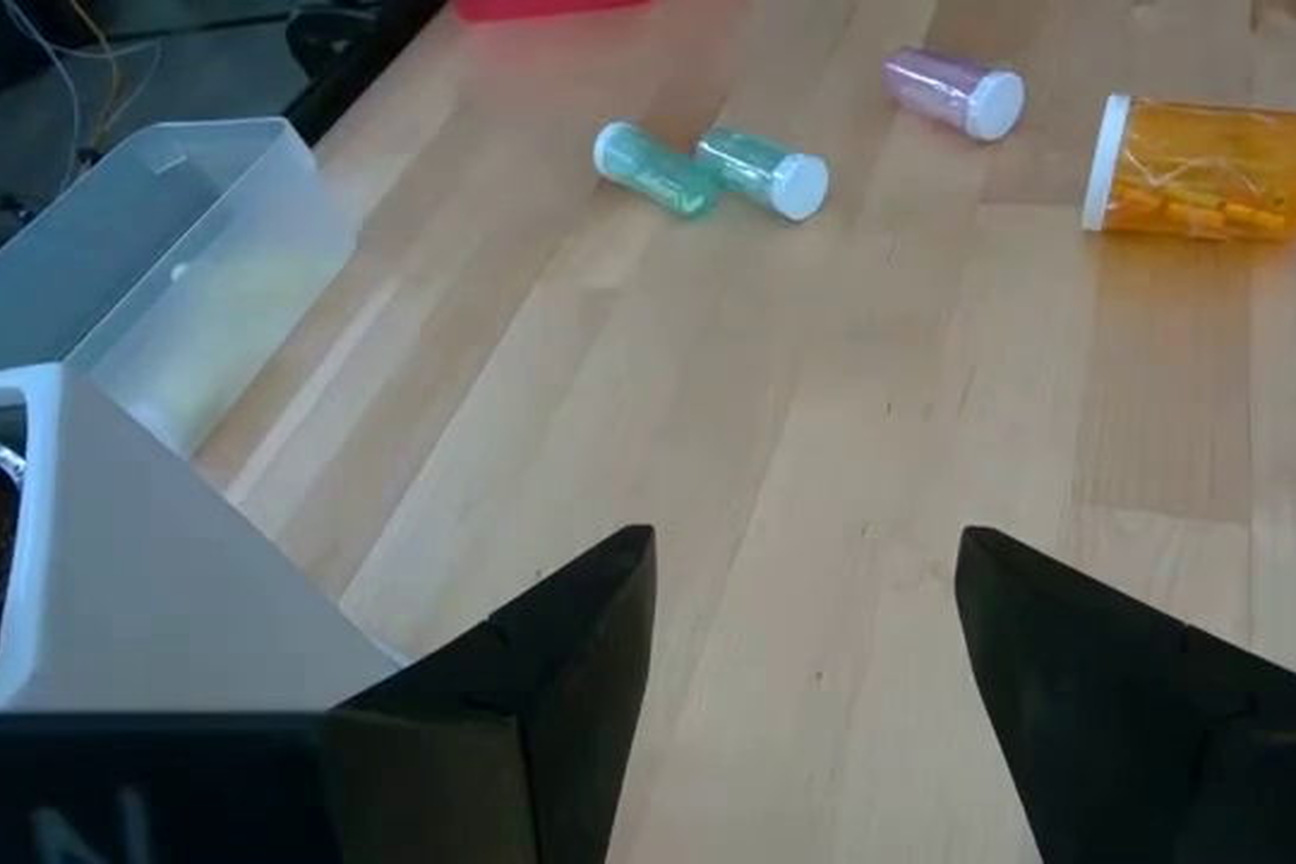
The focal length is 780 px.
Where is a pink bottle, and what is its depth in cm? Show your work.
Location: (970, 94)
Edge pixels: (944, 121), (960, 61)
Size in pixels = sqrt((960 - 944)**2 + (121 - 61)**2) = 62 px
True size ~ 2.6 cm
Distance = focal length * true size / size in pixels = 780 * 2.6 / 62 = 32.7 cm
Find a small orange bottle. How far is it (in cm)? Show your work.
Location: (1210, 171)
Edge pixels: (1204, 236), (1218, 105)
Size in pixels = sqrt((1218 - 1204)**2 + (236 - 105)**2) = 132 px
True size ~ 4.3 cm
Distance = focal length * true size / size in pixels = 780 * 4.3 / 132 = 25.4 cm
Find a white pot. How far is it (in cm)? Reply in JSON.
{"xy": [164, 615], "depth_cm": 14.2}
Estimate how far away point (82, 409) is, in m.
0.149
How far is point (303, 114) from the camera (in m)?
0.487
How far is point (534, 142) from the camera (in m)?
0.438
